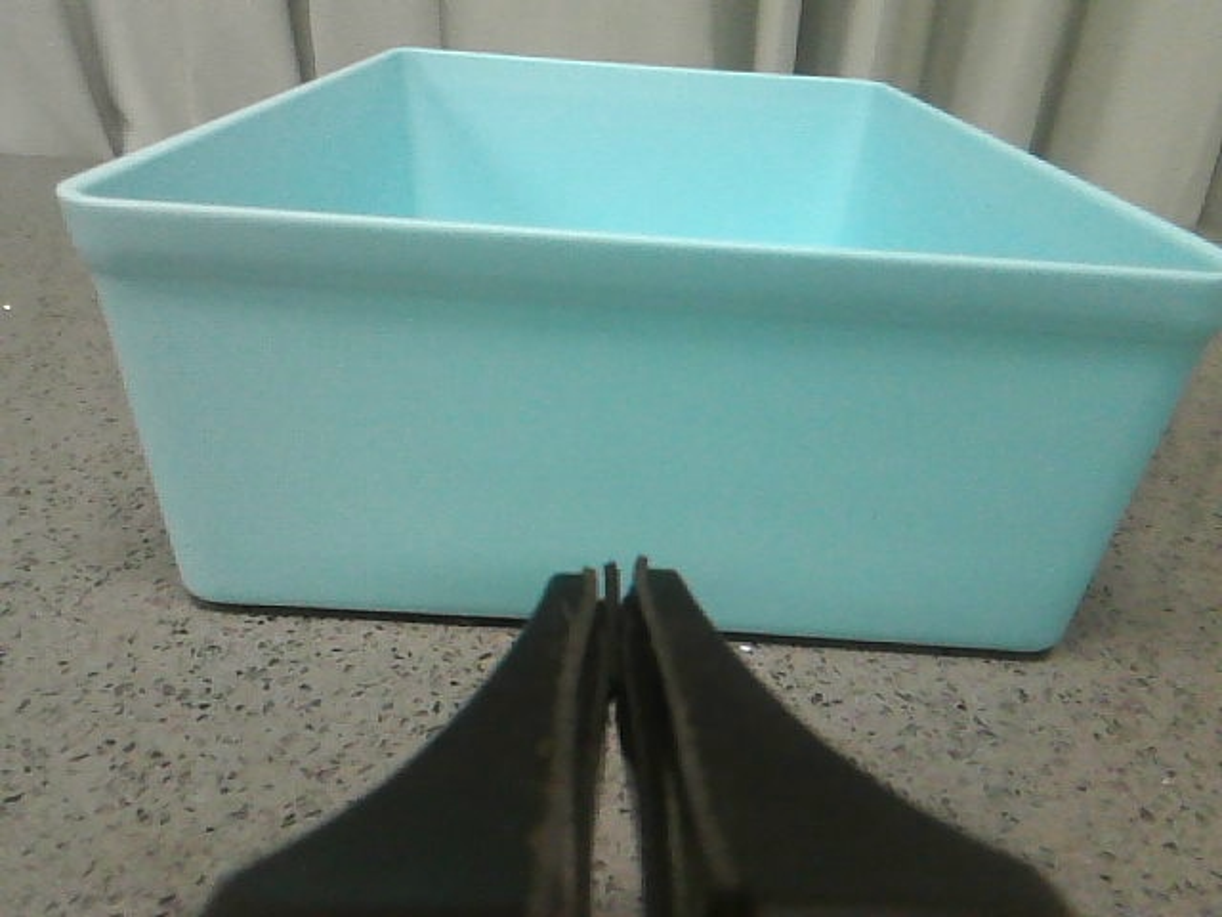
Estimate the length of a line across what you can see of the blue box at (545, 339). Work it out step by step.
Actual size: about 21.8 cm
Edges: (106, 313), (1186, 379)
Size in the image = sqrt((1186 - 106)^2 + (379 - 313)^2) = 1082 px
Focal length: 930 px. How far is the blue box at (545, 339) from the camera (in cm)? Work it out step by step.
Distance = focal length * actual size / size in the image = 930 * 21.8 / 1082 = 18.7 cm
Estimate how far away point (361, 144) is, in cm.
38.3
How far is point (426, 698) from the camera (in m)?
0.21
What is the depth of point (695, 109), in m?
0.46
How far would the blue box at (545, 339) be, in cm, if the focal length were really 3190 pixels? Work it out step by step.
Distance = focal length * actual size / size in the image = 3190 * 21.8 / 1082 = 64.3 cm
